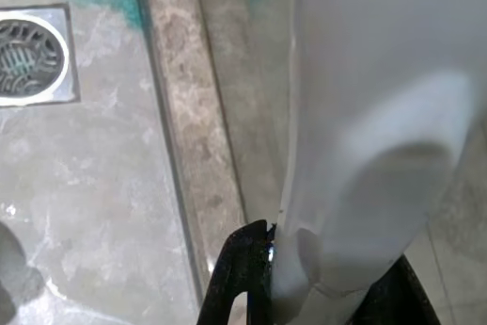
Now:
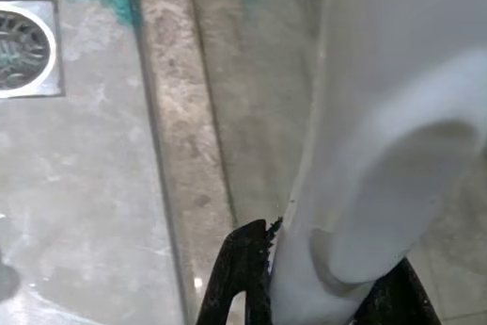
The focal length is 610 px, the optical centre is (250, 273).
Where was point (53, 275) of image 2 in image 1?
[75, 275]
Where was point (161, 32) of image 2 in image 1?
[170, 38]
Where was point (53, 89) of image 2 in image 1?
[68, 94]
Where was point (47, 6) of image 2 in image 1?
[59, 13]
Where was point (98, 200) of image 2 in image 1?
[115, 202]
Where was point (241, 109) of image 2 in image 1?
[249, 111]
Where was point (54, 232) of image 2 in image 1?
[74, 234]
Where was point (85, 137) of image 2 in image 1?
[100, 141]
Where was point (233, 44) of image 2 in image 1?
[240, 47]
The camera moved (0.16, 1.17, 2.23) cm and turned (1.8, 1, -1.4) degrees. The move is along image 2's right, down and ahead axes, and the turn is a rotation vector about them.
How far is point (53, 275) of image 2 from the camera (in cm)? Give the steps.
In image 1: (75, 275)
Lens distortion: small
With the camera's turn undone = (75, 275) rotated by (-1.8, -1, 1.4) degrees = (63, 290)
Disparity in y = 290 - 275 = 15 px
Pixels from centre = 290 - 273 = 17 px
Depth = (focal length × move down - pixels from centre × move ahead) / disparity = (610 × 1.17 - 17 × 2.23) / 15 = (713.7 - 37.91) / 15 = 675.79 / 15 = 45.1 cm
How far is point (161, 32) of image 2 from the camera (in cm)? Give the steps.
In image 1: (170, 38)
Lens distortion: small
With the camera's turn undone = (170, 38) rotated by (-1.8, -1, 1.4) degrees = (166, 57)
Disparity in y = 57 - 32 = 25 px
Pixels from centre = 57 - 273 = -216 px
Depth = (focal length × move down - pixels from centre × move ahead) / disparity = (610 × 1.17 - (-216) × 2.23) / 25 = (713.7 - (-481.68)) / 25 = 1195.38 / 25 = 47.8 cm
